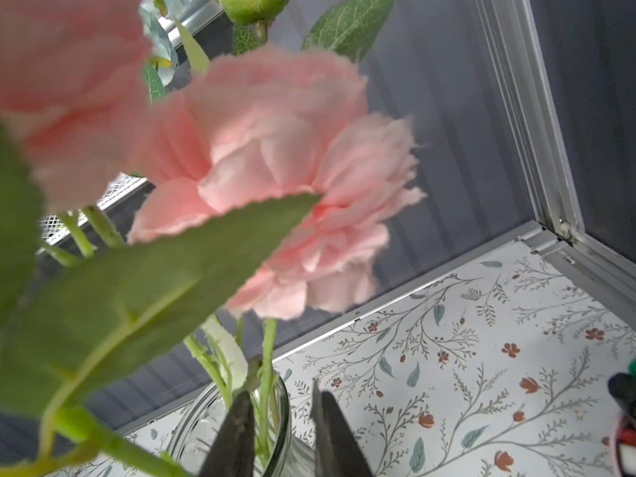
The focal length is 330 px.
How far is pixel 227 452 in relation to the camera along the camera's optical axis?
0.238 feet

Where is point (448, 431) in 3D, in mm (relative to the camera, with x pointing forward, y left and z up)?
(363, -132, -184)

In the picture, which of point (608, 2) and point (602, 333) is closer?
point (608, 2)

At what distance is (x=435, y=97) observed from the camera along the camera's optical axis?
0.43 meters

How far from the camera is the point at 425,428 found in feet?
1.23

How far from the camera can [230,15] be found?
0.15 metres

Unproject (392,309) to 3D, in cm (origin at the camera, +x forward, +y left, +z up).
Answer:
(51.9, -10.9, -9.8)

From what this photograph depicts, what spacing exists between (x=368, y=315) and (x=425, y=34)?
0.37 metres

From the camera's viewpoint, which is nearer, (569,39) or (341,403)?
(569,39)

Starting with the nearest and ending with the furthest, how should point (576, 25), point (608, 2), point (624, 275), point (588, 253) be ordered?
point (608, 2) → point (576, 25) → point (624, 275) → point (588, 253)

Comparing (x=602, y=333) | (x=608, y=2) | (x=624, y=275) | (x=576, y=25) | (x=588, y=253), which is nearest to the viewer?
(x=608, y=2)

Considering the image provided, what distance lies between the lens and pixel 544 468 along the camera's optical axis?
1.014ft

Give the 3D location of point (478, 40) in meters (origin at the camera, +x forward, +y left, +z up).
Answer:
(0.410, -0.193, 0.225)

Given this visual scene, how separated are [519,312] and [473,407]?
0.406 feet

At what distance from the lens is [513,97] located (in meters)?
0.43

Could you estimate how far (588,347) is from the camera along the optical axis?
1.183ft

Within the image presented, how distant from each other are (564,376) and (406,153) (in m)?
0.38

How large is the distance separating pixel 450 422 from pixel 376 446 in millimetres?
83

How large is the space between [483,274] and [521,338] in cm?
10.5

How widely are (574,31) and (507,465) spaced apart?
377 mm

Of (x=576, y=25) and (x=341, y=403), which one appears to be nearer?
(x=576, y=25)

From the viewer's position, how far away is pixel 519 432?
0.34 m

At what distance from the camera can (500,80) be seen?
42.6cm
